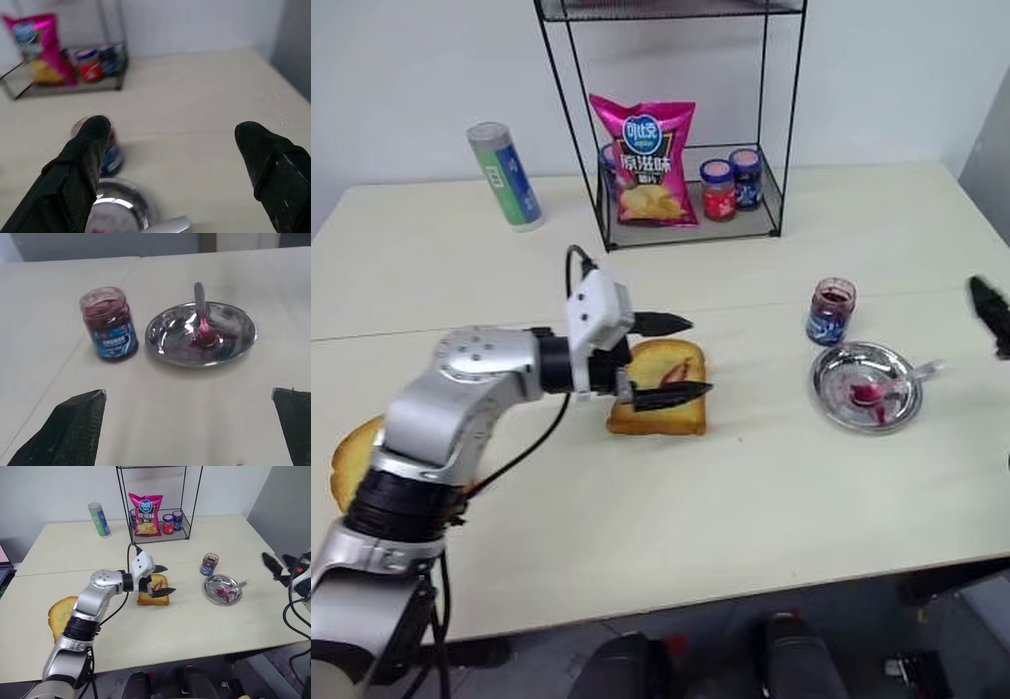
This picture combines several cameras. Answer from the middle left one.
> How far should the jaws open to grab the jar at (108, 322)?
Roughly 0.052 meters.
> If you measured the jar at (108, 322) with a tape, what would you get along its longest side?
Roughly 0.088 meters.
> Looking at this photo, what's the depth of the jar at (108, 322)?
Roughly 0.277 meters.
